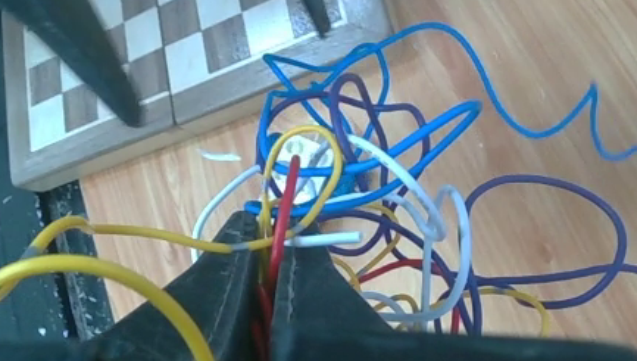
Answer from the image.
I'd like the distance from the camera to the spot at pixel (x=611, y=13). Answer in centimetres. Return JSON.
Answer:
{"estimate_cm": 32.3}
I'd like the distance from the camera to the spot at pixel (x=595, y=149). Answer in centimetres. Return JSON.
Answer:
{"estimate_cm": 31.5}
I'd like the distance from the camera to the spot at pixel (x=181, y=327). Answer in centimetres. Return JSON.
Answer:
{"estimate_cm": 8.0}
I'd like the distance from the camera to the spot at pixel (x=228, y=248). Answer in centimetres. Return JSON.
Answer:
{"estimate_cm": 11.9}
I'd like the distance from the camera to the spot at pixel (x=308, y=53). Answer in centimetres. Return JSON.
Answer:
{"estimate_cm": 35.9}
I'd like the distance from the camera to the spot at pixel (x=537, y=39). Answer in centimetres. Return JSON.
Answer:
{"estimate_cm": 33.5}
